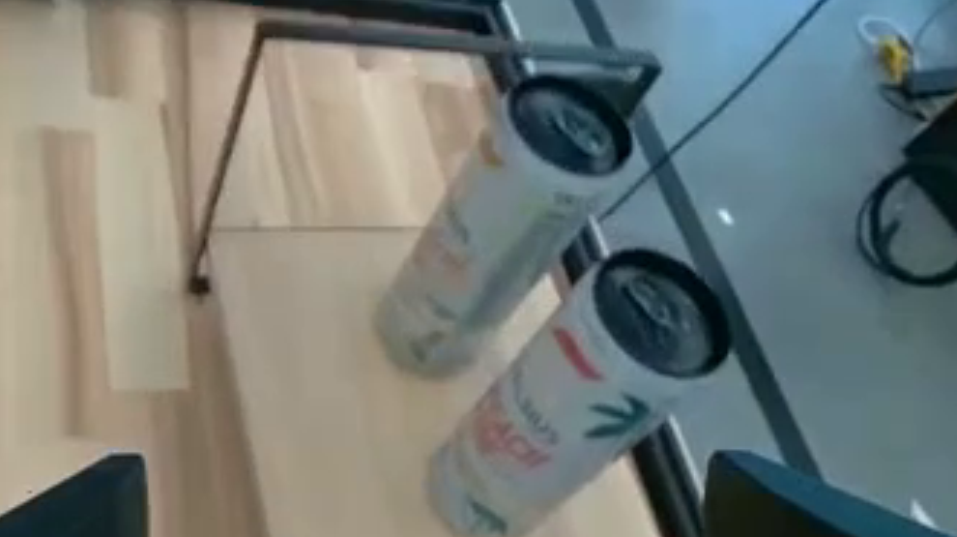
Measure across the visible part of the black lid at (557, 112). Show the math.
Physical span: about 5.3 cm
Edge pixels: (526, 81), (615, 170)
Span in the image = sqrt((615 - 526)^2 + (170 - 81)^2) = 126 px
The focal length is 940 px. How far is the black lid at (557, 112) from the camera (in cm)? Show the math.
Depth = focal length * physical span / span in the image = 940 * 5.3 / 126 = 39.5 cm
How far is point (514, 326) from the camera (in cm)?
51.6
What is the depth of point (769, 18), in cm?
268.5
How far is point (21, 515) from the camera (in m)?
0.087
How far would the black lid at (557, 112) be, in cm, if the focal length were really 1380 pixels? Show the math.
Depth = focal length * physical span / span in the image = 1380 * 5.3 / 126 = 58.0 cm
